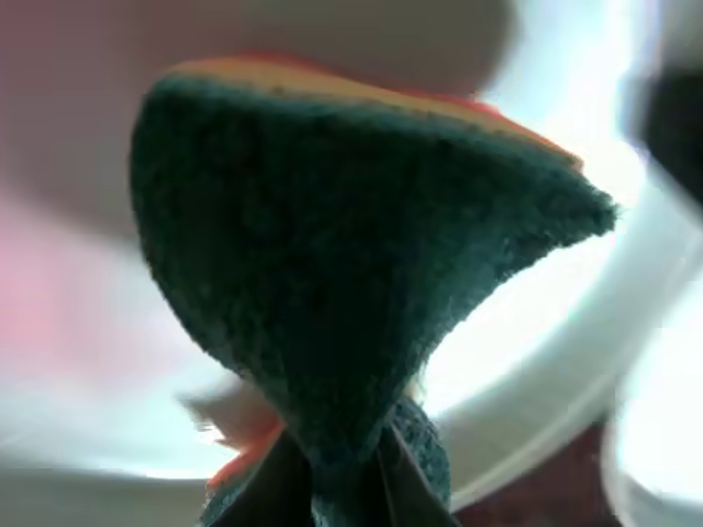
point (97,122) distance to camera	8.0 cm.
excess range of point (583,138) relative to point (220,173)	4.2 cm.
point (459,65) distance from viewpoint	8.8 cm.
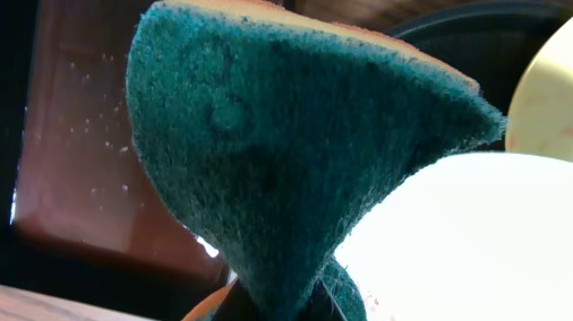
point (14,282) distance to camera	25.6 cm.
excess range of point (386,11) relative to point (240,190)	19.2 cm.
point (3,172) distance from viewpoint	26.3 cm.
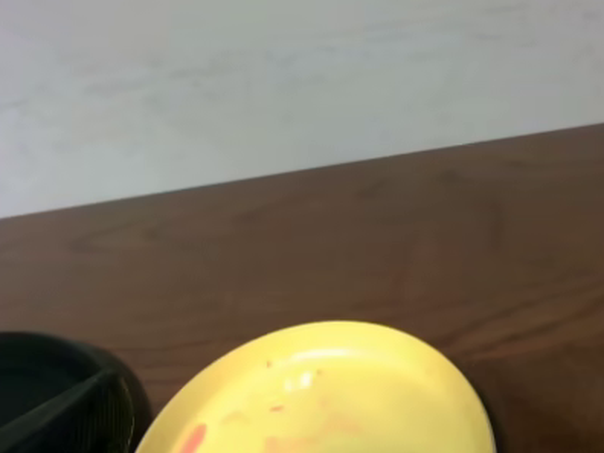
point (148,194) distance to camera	67.6 cm.
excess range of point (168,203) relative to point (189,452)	35.4 cm.
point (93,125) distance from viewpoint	62.9 cm.
